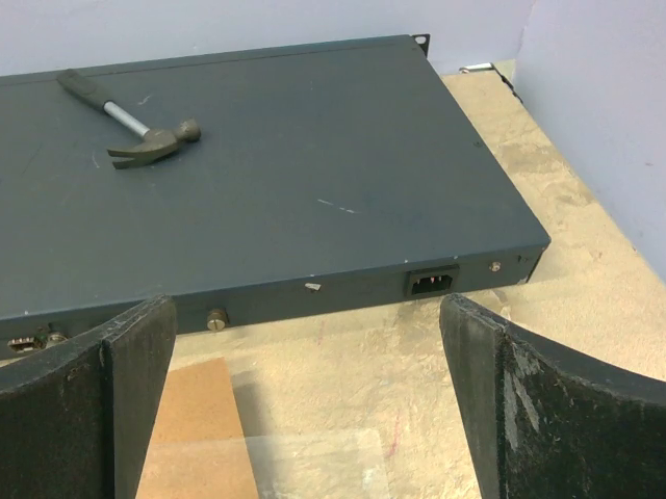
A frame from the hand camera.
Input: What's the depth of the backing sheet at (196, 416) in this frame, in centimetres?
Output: 22.3cm
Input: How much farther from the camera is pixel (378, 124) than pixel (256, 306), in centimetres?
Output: 8.6cm
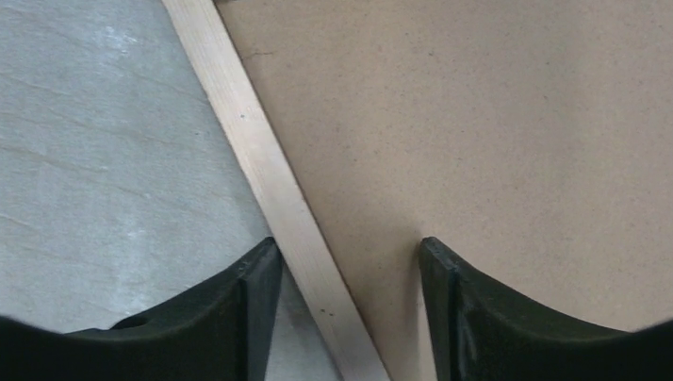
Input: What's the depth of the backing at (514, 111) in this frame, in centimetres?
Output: 15.8cm
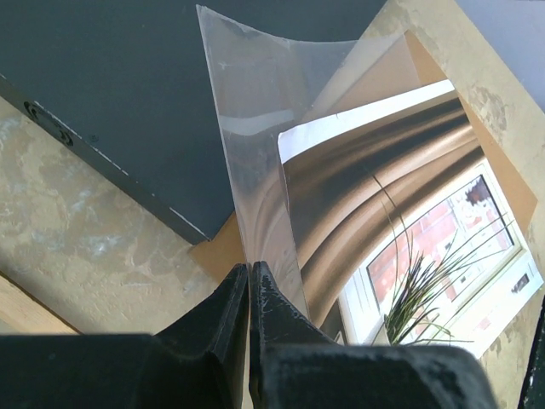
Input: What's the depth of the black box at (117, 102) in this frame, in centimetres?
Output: 24.1cm
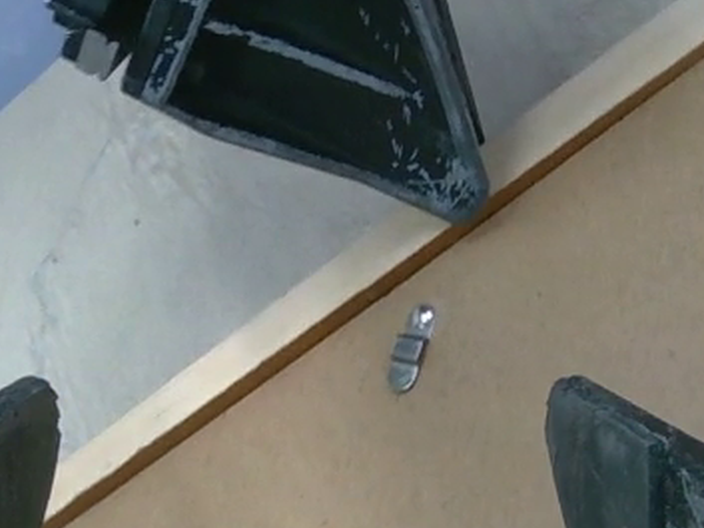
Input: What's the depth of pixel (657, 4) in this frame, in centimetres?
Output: 23.7cm
